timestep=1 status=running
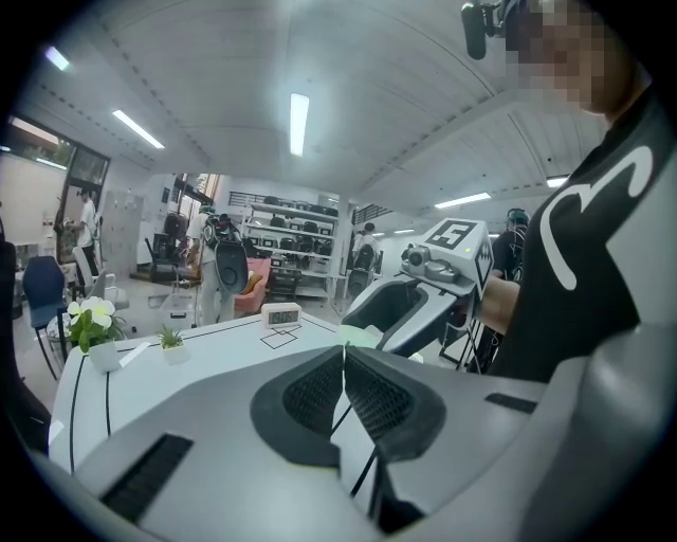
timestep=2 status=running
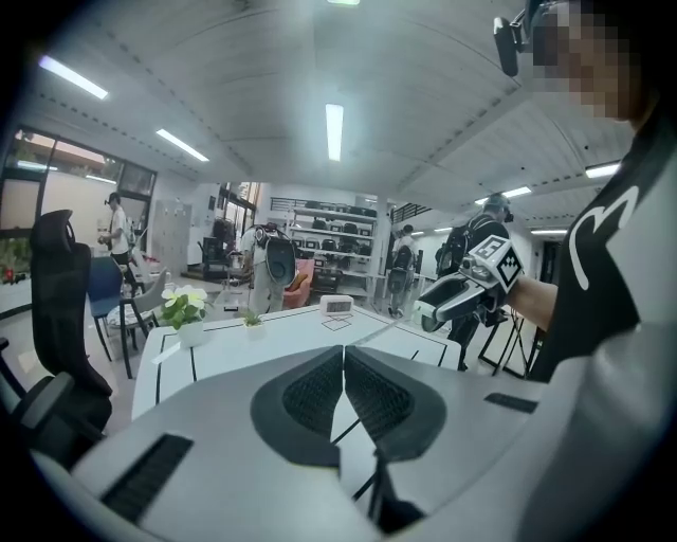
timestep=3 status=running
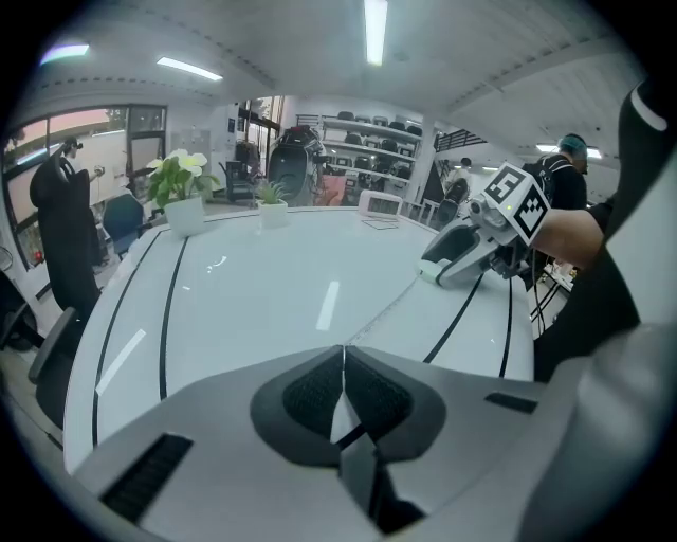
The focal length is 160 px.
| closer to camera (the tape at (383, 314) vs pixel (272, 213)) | tape at (383, 314) |
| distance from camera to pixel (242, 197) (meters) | 2.49 |
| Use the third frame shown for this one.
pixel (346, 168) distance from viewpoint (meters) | 2.91 |
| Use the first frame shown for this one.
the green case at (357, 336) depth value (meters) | 0.15 |
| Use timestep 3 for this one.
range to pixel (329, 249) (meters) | 0.27 |
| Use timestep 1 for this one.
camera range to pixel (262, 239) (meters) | 3.14 |
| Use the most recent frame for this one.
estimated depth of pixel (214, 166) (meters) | 3.04 |
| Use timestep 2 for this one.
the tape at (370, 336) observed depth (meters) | 0.52 |
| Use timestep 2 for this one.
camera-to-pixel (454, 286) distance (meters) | 0.29 |
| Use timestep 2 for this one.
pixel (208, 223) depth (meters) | 3.86 |
